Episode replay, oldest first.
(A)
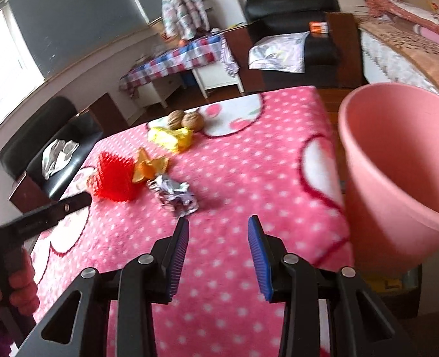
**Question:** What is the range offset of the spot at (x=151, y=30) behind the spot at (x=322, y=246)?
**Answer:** 183 centimeters

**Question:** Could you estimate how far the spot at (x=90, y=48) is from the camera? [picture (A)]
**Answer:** 137 centimeters

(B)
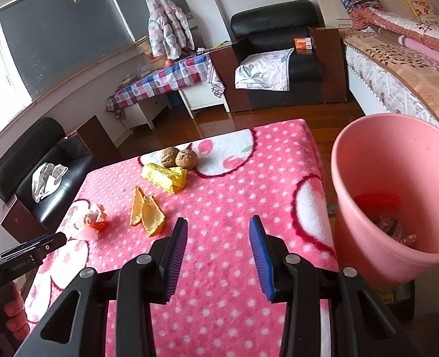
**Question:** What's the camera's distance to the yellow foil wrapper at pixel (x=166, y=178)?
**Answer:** 29 centimeters

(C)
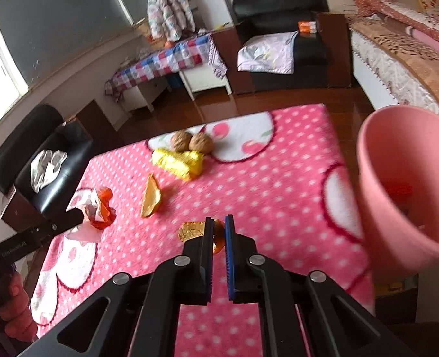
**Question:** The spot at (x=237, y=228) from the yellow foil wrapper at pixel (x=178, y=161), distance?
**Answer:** 13 centimeters

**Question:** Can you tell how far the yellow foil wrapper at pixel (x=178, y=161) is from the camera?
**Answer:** 28 centimeters

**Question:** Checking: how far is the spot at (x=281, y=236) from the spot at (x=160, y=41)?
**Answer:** 194 centimeters

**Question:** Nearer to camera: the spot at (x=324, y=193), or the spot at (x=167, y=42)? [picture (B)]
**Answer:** The spot at (x=324, y=193)

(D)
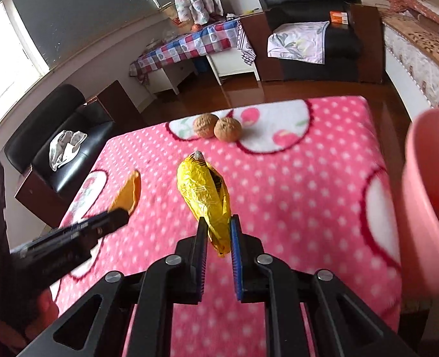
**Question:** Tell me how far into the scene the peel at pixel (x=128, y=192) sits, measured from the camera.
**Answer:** 18 centimeters

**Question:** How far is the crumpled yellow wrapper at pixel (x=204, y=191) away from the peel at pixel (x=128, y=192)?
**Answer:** 9 centimeters

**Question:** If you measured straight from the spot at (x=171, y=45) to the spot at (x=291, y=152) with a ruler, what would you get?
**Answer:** 167 centimeters

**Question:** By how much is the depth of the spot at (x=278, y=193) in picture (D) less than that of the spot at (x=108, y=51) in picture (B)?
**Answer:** 150 centimeters

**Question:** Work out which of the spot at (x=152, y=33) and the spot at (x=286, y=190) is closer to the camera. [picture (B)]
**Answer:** The spot at (x=286, y=190)

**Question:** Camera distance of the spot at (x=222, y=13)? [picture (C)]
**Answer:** 141 centimeters

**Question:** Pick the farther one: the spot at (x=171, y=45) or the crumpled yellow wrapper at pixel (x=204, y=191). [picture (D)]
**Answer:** The spot at (x=171, y=45)

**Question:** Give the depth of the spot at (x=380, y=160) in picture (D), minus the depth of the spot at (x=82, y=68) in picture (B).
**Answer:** -129 centimeters

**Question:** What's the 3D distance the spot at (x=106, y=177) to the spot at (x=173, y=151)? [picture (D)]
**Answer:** 16 centimeters

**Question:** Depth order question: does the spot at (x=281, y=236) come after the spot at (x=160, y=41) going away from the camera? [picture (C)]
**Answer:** No

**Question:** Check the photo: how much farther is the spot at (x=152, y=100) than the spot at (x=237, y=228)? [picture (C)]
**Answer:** 169 centimeters

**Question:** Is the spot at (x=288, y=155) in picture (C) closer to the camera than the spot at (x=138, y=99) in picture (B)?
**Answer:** Yes

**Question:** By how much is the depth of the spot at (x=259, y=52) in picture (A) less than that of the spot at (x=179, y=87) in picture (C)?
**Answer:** 98 centimeters

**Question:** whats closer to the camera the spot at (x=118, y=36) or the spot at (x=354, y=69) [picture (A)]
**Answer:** The spot at (x=354, y=69)

